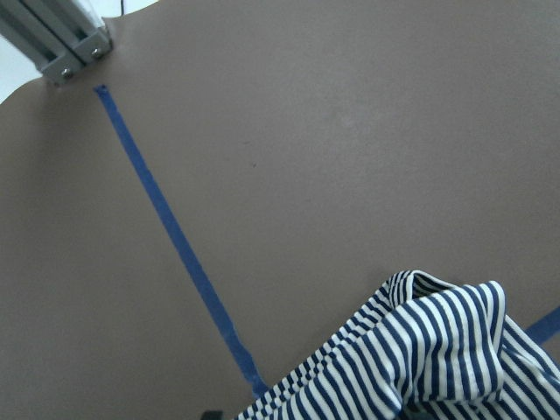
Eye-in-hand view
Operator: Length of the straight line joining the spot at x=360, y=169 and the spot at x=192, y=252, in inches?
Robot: About 5.0 inches, straight-line.
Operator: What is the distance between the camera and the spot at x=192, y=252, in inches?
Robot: About 11.0 inches from the camera.
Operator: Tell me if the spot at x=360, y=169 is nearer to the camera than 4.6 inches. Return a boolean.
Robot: False
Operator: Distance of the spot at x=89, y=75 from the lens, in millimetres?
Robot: Estimated at 370 millimetres.
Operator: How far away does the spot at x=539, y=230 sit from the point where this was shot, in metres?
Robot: 0.231 metres or so.
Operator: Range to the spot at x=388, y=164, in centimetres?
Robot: That's 26.9 centimetres.
